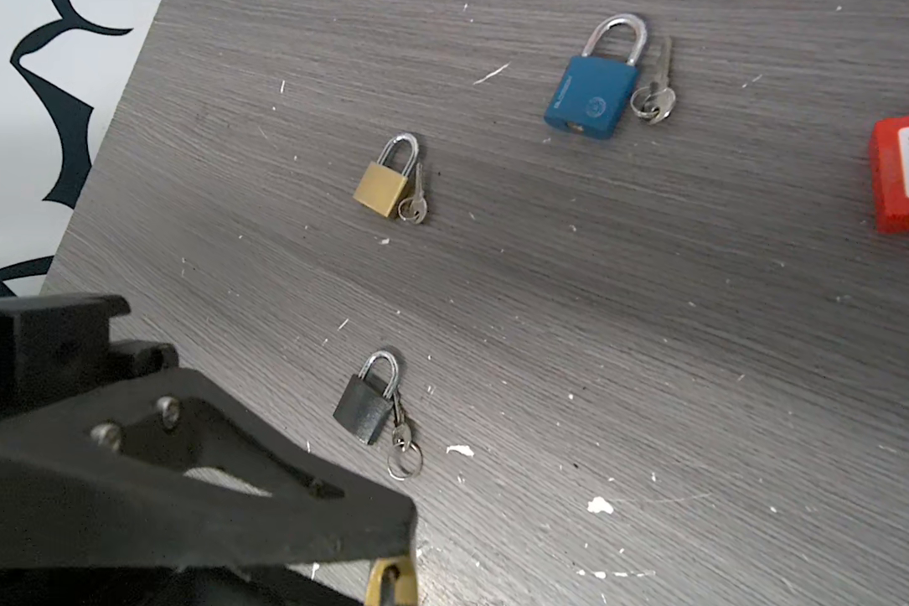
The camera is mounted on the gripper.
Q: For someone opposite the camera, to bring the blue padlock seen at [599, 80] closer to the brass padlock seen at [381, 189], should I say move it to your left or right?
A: right
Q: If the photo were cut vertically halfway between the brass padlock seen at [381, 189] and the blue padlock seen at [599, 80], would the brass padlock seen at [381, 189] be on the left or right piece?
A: left
